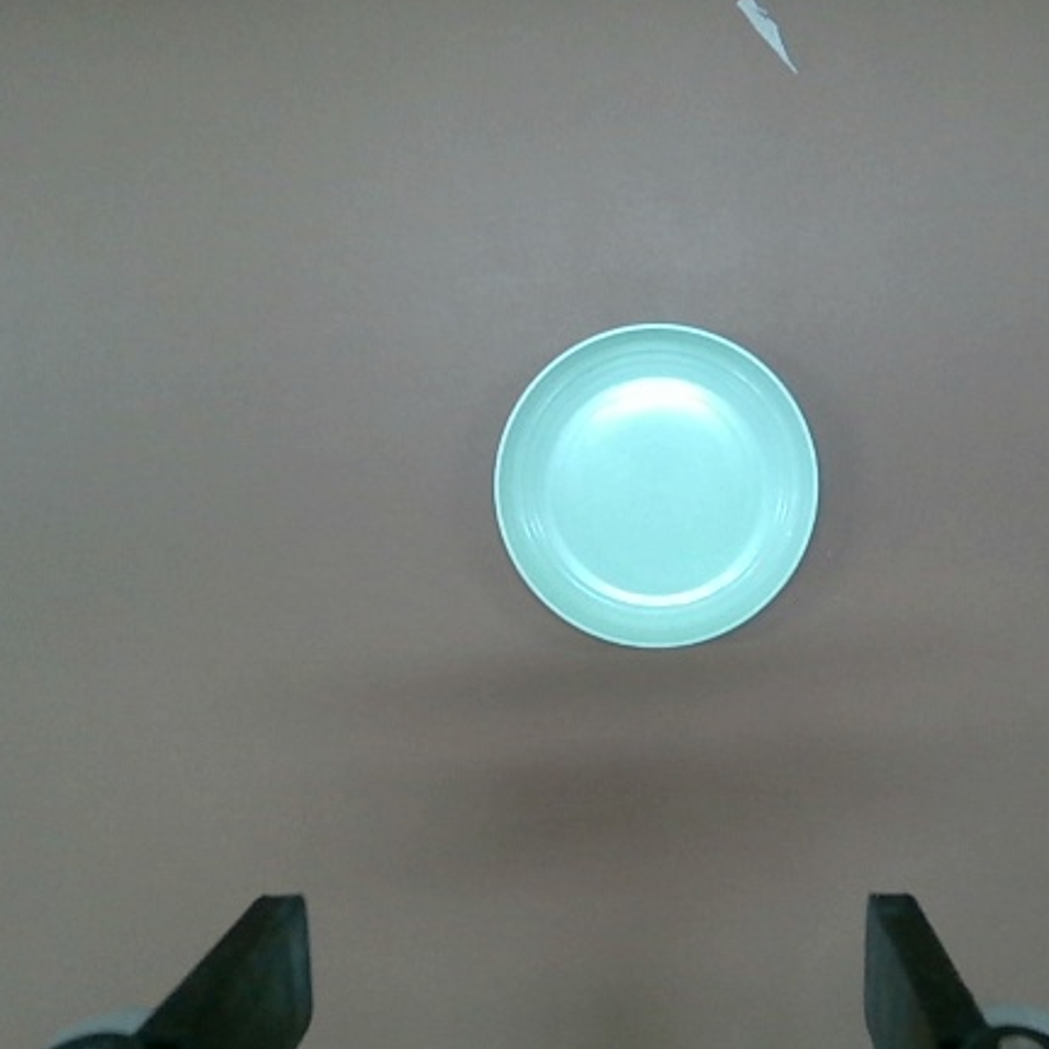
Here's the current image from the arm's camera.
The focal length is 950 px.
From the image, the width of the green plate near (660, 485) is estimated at 197 mm.
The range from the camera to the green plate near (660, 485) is 596 mm.
